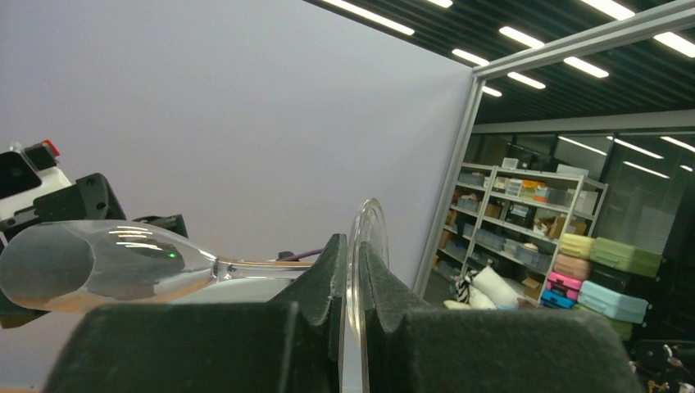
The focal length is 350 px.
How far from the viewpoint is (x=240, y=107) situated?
2.553 feet

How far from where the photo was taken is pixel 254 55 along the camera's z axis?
0.766 m

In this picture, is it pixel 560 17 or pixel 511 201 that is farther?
pixel 511 201

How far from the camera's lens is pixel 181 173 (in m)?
0.770

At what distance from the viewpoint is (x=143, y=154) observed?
29.25 inches

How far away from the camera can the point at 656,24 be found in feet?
1.851

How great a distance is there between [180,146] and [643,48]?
3.377 m

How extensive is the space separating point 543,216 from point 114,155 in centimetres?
449.5

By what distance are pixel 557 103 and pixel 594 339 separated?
16.122 feet

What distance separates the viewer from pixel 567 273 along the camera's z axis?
3651 millimetres

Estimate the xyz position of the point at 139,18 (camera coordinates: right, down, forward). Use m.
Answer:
(-0.427, -0.363, 0.698)

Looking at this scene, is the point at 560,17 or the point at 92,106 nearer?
the point at 92,106

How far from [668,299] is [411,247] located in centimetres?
353.0

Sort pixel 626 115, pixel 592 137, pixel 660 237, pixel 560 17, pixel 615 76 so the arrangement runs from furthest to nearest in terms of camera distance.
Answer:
pixel 592 137
pixel 626 115
pixel 660 237
pixel 615 76
pixel 560 17

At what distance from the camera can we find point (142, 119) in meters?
0.731

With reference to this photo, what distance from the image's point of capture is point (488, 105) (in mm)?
4894

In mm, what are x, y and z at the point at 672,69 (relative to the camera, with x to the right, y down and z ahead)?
(2585, -1064, 2839)
